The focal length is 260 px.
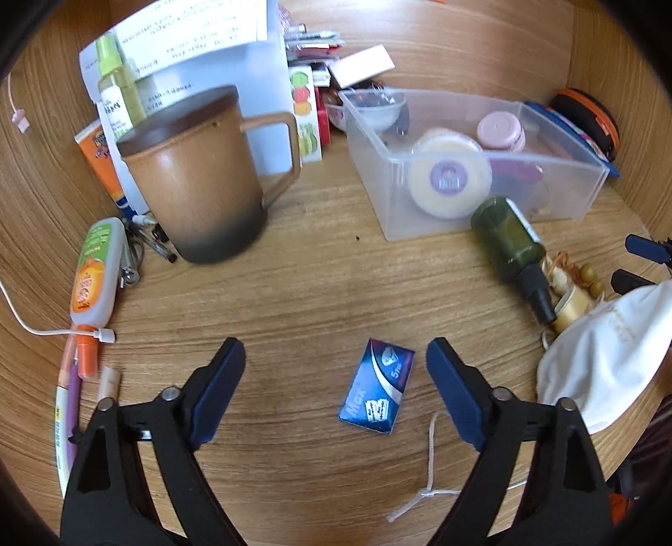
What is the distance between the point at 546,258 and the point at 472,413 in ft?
0.567

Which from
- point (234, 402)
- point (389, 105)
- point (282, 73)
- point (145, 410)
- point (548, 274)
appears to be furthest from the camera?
point (389, 105)

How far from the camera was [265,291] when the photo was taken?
0.551 feet

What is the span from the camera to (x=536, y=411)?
54mm

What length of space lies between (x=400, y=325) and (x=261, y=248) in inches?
4.58

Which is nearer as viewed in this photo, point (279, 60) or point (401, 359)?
point (401, 359)

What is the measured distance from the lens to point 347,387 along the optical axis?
4.99 inches

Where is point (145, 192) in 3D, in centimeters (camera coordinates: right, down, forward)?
(-12.1, -5.0, 12.6)

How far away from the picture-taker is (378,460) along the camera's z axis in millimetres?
101

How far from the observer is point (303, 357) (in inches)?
5.46

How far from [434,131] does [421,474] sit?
0.804 feet

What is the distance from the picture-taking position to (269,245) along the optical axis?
193 millimetres

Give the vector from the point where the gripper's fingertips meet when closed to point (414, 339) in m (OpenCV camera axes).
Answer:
(0.046, 0.004, 0.010)

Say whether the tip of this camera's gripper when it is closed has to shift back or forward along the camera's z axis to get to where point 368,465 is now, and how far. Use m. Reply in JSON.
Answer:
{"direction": "back", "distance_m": 0.031}

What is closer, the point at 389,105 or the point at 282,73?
the point at 282,73

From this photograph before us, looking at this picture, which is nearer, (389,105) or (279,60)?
(279,60)

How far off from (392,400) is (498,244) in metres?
0.118

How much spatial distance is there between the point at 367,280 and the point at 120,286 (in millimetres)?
205

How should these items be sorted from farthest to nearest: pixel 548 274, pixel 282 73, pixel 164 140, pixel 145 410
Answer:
pixel 282 73 > pixel 548 274 > pixel 164 140 > pixel 145 410

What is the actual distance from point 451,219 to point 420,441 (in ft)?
0.486

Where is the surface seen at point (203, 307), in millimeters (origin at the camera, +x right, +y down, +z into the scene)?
(-93, 25, 163)

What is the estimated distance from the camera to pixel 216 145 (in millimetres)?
124

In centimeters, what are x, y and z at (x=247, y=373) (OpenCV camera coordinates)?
(-5.1, 5.8, 13.4)

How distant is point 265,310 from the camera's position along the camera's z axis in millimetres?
159

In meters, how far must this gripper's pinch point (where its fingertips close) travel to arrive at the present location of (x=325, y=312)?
0.028

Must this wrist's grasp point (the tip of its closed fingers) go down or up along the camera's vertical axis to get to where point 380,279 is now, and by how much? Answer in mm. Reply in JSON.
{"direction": "up", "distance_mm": 29}

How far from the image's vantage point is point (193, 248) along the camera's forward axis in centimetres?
16.6
